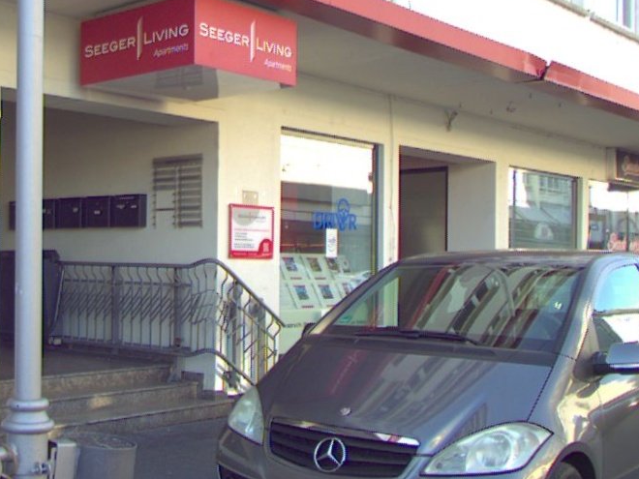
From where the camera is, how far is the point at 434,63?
10.4 meters

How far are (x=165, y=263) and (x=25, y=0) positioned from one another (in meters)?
6.86

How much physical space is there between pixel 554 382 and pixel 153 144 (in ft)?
18.7

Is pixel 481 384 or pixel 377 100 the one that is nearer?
pixel 481 384

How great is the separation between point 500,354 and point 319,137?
7.40 metres

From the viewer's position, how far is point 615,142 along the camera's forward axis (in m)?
17.5

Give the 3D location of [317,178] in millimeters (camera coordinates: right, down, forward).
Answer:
(-88, -947, 16133)

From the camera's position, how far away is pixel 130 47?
7159 mm

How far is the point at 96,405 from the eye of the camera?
802 cm

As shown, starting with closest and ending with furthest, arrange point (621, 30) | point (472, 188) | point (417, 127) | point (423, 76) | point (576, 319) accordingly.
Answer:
point (576, 319) → point (423, 76) → point (417, 127) → point (472, 188) → point (621, 30)

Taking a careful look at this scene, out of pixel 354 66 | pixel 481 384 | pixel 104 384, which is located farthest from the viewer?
pixel 354 66

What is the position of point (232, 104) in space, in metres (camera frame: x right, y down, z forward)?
(-0.83, -1.24, 9.23)

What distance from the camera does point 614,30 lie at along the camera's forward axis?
17.6 metres

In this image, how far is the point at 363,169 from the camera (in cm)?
1182

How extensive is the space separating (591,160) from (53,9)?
1478cm

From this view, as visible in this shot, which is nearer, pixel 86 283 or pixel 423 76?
pixel 86 283

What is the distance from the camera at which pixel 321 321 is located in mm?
5774

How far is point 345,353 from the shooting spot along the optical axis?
5.27 m

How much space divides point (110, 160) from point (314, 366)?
17.8 feet

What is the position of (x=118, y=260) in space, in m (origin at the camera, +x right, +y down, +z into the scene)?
(-1.99, 0.21, 9.50)

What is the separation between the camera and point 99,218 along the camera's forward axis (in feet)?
32.3

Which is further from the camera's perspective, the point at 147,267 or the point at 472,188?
the point at 472,188

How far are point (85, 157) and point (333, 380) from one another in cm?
592
